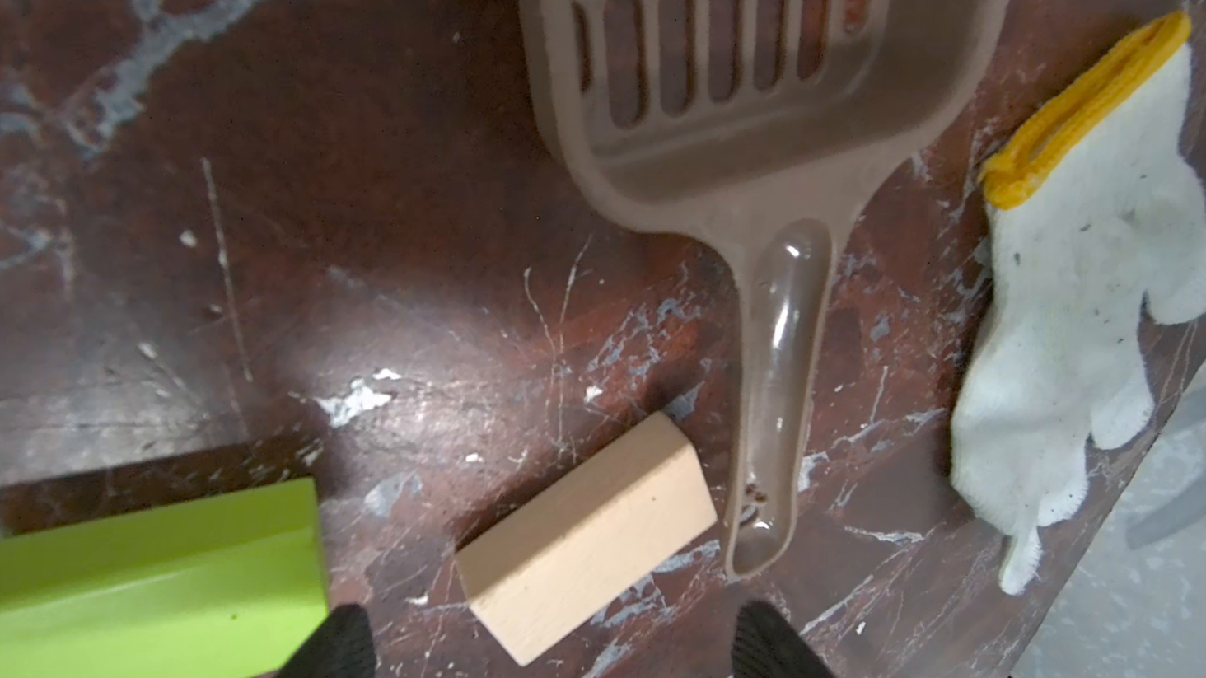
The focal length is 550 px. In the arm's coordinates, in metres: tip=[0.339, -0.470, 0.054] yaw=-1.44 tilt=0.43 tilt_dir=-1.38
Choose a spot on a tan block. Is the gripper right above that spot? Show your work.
Tan block: pixel (592, 535)
Going straight down, the gripper lands at: (484, 487)
Error right in the image ≈ 0.019 m
Error up in the image ≈ -0.008 m
Image right, in the arm's axes = (cos(yaw), sin(yaw)) = (cos(-1.44), sin(-1.44)) = (0.130, -0.991)
Image up, in the arm's axes = (-sin(yaw), cos(yaw)) = (0.991, 0.130)
Move = error right * image right + error up * image up = 0.019 * (0.130, -0.991) + (-0.008) * (0.991, 0.130) = (-0.005, -0.020) m
Goal = tip + move = (0.339, -0.470) + (-0.005, -0.020) = (0.334, -0.490) m
Distance to move = sqrt((-0.005)^2 + (-0.020)^2) = 0.021 m
Lined up (within 0.02 m)? 0.021 >= 0.02, so no
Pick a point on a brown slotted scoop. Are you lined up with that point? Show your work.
Brown slotted scoop: pixel (735, 102)
Going straight down, the gripper lands at: (484, 487)
Error right in the image ≈ 0.054 m
Error up in the image ≈ 0.076 m
Image right, in the arm's axes = (cos(yaw), sin(yaw)) = (cos(-1.44), sin(-1.44)) = (0.130, -0.991)
Image up, in the arm's axes = (-sin(yaw), cos(yaw)) = (0.991, 0.130)
Move = error right * image right + error up * image up = 0.054 * (0.130, -0.991) + 0.076 * (0.991, 0.130) = (0.082, -0.044) m
Goal = tip + move = (0.339, -0.470) + (0.082, -0.044) = (0.421, -0.514) m
Distance to move = sqrt(0.082^2 + (-0.044)^2) = 0.093 m
Lined up (within 0.02 m)? 0.093 >= 0.02, so no
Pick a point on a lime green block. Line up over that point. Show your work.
Lime green block: pixel (5, 644)
Going straight down, the gripper lands at: (484, 487)
Error right in the image ≈ -0.078 m
Error up in the image ≈ 0.010 m, ignoring height (the point only appears below the landing spot because of the viewpoint)
Image right, in the arm's axes = (cos(yaw), sin(yaw)) = (cos(-1.44), sin(-1.44)) = (0.130, -0.991)
Image up, in the arm's axes = (-sin(yaw), cos(yaw)) = (0.991, 0.130)
Move = error right * image right + error up * image up = -0.078 * (0.130, -0.991) + 0.010 * (0.991, 0.130) = (0.000, 0.079) m
Goal = tip + move = (0.339, -0.470) + (0.000, 0.079) = (0.339, -0.391) m
Distance to move = sqrt(0.000^2 + 0.079^2) = 0.079 m
Lined up to begin with (within 0.02 m)? 0.079 >= 0.02, so no
